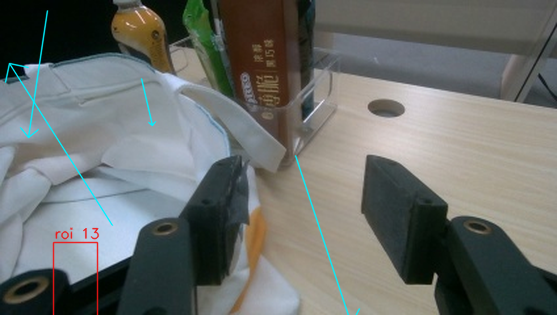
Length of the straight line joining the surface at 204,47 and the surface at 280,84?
Best guess: 8.0cm.
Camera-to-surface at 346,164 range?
Maybe 31.8cm.
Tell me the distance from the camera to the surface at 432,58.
Looks like 197.2cm.
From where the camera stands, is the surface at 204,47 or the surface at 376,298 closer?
The surface at 376,298, by the look of it.
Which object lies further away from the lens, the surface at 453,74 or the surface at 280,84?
the surface at 453,74
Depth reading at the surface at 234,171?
9.1cm, roughly.
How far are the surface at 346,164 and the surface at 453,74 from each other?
Estimated: 187.1cm.
